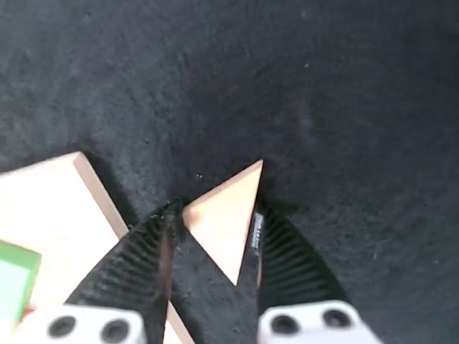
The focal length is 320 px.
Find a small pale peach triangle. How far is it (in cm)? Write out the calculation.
Pixel: (224, 216)
Opposite edges: (185, 208), (249, 222)
Apparent size = sqrt((249 - 185)^2 + (222 - 208)^2) = 66 px
True size: about 2.2 cm
Depth = focal length * true size / apparent size = 320 * 2.2 / 66 = 10.7 cm
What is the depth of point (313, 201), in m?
0.109
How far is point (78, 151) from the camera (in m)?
0.104
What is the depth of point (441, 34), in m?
0.083
